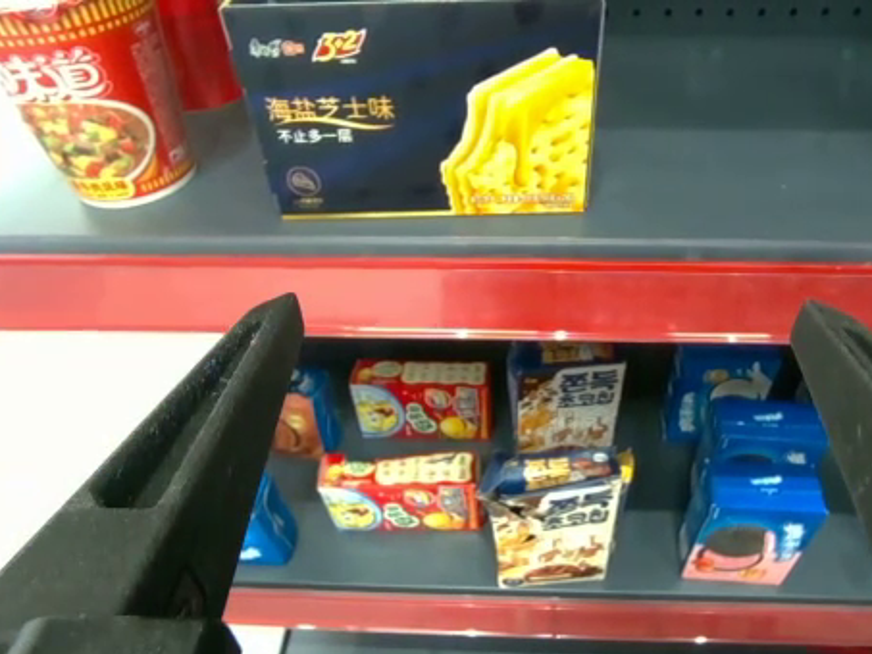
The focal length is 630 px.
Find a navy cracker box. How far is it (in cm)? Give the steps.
Pixel: (432, 104)
Opposite edges: (249, 109), (593, 109)
Size in the image = 593 − 249 = 344 px
Actual size ≈ 15.7 cm
Depth = focal length × actual size ÷ size in the image = 630 × 15.7 ÷ 344 = 28.8 cm
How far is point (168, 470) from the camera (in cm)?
8.6
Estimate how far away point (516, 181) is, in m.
0.312
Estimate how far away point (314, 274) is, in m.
0.317
